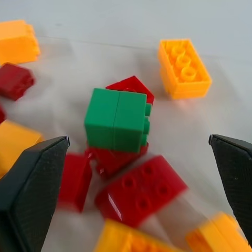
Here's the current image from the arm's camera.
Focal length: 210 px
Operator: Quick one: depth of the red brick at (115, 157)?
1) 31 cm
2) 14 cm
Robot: 2)
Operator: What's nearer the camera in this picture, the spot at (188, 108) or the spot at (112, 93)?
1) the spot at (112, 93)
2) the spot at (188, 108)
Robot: 1)
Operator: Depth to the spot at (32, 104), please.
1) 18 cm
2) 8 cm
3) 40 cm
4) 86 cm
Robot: 1)
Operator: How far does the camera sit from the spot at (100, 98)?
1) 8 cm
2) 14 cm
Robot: 2)
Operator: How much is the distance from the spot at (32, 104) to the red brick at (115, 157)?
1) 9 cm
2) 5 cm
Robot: 1)
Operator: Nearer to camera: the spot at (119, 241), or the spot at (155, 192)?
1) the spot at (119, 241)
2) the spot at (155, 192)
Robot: 1)
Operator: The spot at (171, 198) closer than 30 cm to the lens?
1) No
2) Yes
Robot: 2)
